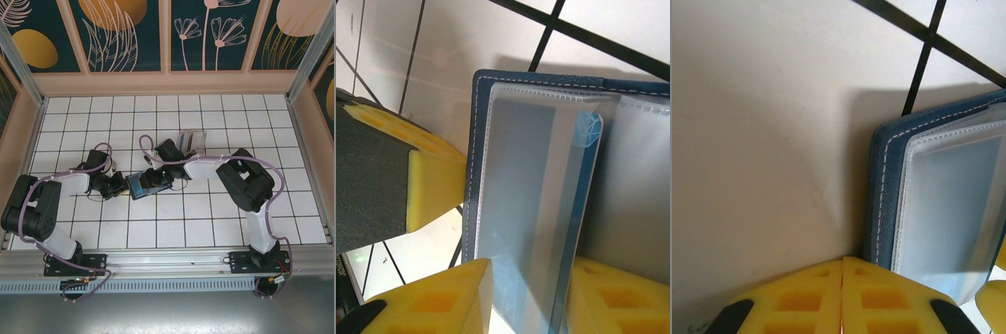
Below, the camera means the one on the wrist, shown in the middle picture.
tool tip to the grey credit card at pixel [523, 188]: 1 inch
